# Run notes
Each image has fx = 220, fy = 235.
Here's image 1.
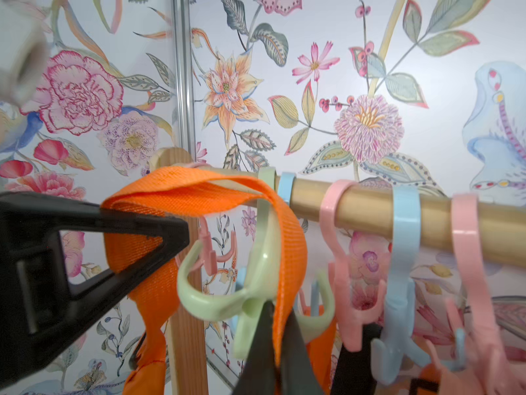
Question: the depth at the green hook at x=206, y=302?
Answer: 3.8 inches

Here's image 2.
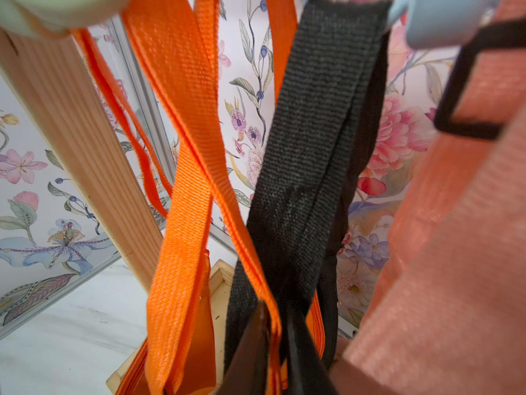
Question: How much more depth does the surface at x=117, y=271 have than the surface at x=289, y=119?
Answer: 18.4 inches

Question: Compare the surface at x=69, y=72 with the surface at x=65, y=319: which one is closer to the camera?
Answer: The surface at x=69, y=72

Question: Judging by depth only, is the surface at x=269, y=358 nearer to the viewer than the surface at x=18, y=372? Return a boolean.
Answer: True

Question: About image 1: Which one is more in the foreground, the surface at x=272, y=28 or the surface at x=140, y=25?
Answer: The surface at x=272, y=28

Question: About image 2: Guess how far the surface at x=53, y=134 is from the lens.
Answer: 6.9 inches

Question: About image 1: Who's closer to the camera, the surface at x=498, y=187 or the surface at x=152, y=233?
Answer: The surface at x=152, y=233

